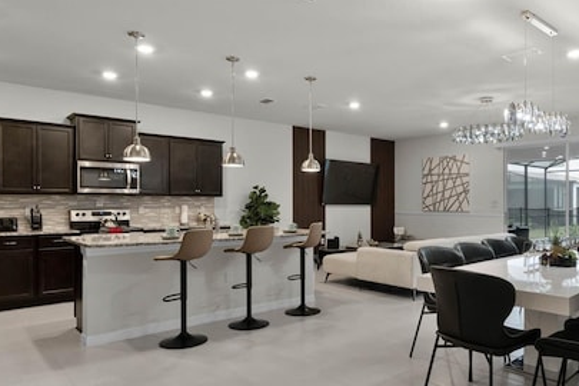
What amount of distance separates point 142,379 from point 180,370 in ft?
0.92

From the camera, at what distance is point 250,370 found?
141 inches

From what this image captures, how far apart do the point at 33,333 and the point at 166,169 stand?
2.97 meters

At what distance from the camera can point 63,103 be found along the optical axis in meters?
6.68

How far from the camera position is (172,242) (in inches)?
183

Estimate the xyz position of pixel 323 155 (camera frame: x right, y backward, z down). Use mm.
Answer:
(751, -9483, -788)

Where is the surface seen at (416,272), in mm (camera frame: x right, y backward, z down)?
(1658, -5706, 1029)

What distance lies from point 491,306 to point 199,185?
5.68 meters

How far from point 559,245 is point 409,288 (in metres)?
2.56

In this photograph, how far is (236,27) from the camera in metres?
4.08

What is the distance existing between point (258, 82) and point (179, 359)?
11.3ft

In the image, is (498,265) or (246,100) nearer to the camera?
(498,265)

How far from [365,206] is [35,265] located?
638 centimetres

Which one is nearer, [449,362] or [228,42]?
[449,362]

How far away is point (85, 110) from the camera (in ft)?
22.4

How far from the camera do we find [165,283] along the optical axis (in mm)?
4825

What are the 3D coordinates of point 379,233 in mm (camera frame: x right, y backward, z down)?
(2139, -10464, 957)

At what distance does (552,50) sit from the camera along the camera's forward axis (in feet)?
13.7

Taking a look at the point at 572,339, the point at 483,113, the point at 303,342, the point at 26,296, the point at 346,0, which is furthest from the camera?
the point at 483,113

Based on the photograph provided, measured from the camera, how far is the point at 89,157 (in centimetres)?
645

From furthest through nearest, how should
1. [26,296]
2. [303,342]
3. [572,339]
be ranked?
[26,296]
[303,342]
[572,339]

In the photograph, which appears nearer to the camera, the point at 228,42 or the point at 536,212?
the point at 228,42

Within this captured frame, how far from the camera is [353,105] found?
702 cm
